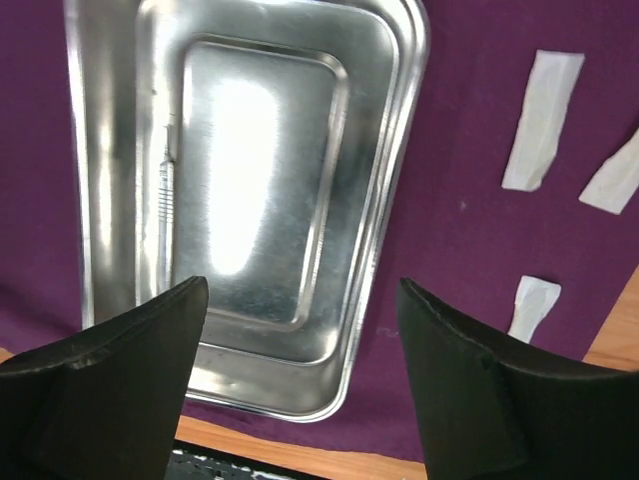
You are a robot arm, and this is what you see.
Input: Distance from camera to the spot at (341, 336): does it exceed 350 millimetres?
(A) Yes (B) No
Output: (B)
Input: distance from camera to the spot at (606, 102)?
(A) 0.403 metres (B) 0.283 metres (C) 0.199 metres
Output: (C)
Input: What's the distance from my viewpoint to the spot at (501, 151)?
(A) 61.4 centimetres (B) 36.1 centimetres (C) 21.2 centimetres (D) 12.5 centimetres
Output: (C)
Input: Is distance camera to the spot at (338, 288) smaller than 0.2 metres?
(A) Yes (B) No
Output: (B)
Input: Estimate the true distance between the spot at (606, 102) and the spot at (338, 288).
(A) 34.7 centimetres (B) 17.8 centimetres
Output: (B)
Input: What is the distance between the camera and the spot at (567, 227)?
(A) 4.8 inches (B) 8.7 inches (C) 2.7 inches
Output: (B)
